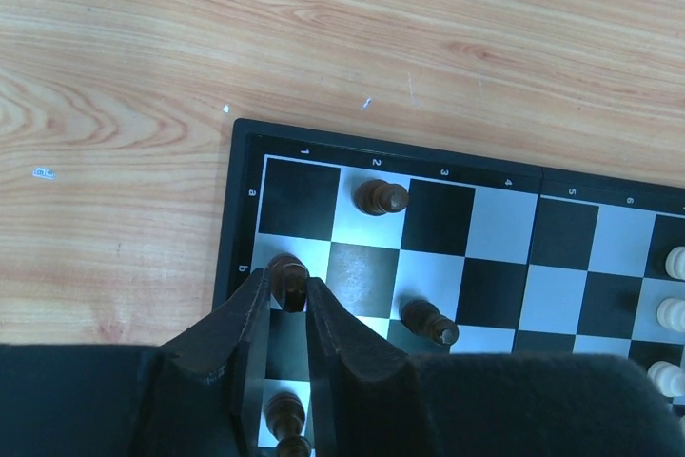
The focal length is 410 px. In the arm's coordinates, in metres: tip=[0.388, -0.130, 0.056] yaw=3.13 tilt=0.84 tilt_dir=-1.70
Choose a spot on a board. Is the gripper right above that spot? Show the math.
Board: at (529, 245)
Going straight down, the gripper lands at: (287, 283)
Offset right in the picture ≈ 0.117 m
Offset up in the picture ≈ 0.013 m
Picture right, in the arm's axes = (cos(yaw), sin(yaw)) = (cos(3.13), sin(3.13)) = (-1.000, 0.012)
Picture up, in the arm's axes = (-sin(yaw), cos(yaw)) = (-0.012, -1.000)
Move = offset right · picture right + offset up · picture up = 0.117 · (-1.000, 0.012) + 0.013 · (-0.012, -1.000) = (-0.117, -0.012) m
Goal = tip + move = (0.388, -0.130) + (-0.117, -0.012) = (0.271, -0.142) m
Distance to move = √((-0.117)² + (-0.012)²) = 0.118 m
Lined up (within 0.02 m)? 0.118 ≥ 0.02, so no
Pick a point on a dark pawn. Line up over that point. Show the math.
Dark pawn: at (425, 323)
Going straight down, the gripper lands at: (287, 283)
Offset right in the picture ≈ 0.059 m
Offset up in the picture ≈ -0.018 m
Picture right, in the arm's axes = (cos(yaw), sin(yaw)) = (cos(3.13), sin(3.13)) = (-1.000, 0.012)
Picture up, in the arm's axes = (-sin(yaw), cos(yaw)) = (-0.012, -1.000)
Move = offset right · picture right + offset up · picture up = 0.059 · (-1.000, 0.012) + (-0.018) · (-0.012, -1.000) = (-0.059, 0.019) m
Goal = tip + move = (0.388, -0.130) + (-0.059, 0.019) = (0.329, -0.111) m
Distance to move = √((-0.059)² + 0.019²) = 0.062 m
Lined up to begin with (within 0.02 m)? 0.062 ≥ 0.02, so no
